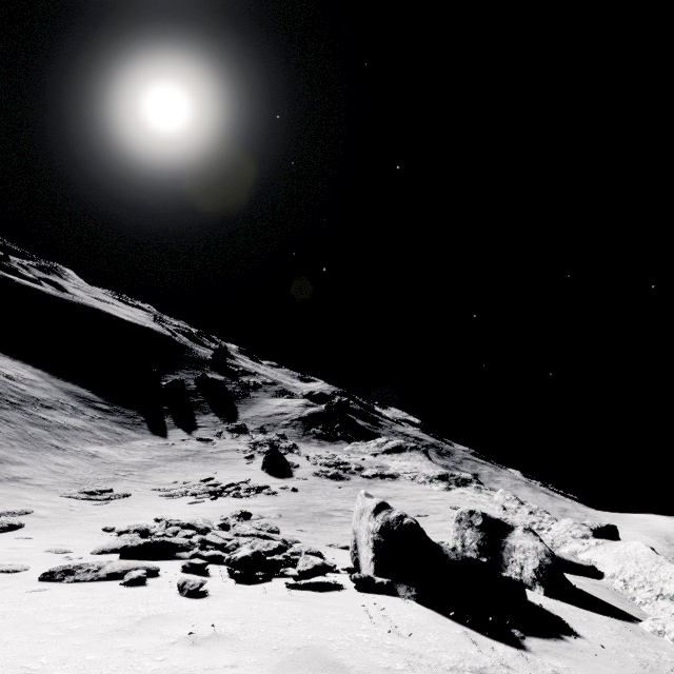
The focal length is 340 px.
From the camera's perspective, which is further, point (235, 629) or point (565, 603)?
point (565, 603)

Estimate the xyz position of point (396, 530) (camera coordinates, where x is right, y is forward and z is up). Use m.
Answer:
(1.26, 7.15, -4.10)

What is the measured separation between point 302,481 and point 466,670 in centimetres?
2397

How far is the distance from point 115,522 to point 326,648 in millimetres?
15914

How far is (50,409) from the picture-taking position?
1328 inches

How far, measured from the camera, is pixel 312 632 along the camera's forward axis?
445cm

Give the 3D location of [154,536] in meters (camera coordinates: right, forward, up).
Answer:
(-6.37, 11.74, -6.95)

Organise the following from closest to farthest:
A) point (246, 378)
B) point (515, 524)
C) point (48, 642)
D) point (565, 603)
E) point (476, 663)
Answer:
point (48, 642) → point (476, 663) → point (565, 603) → point (515, 524) → point (246, 378)

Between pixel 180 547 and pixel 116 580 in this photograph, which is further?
pixel 180 547

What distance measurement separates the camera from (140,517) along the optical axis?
54.4 ft

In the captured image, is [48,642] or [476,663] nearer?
[48,642]

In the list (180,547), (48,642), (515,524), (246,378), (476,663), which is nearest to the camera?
(48,642)

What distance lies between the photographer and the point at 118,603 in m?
5.30

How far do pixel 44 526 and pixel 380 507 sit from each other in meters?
16.1

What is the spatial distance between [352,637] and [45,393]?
45606 millimetres

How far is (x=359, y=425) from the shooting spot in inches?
1964

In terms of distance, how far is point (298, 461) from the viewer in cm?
3334

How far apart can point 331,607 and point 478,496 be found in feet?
79.1

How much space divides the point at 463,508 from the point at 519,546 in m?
1.85

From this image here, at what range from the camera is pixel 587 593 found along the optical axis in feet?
29.8

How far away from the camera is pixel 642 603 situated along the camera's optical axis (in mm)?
10336

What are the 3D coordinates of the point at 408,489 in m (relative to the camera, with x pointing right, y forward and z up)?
(5.63, 26.67, -12.04)

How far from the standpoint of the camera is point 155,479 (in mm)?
26250
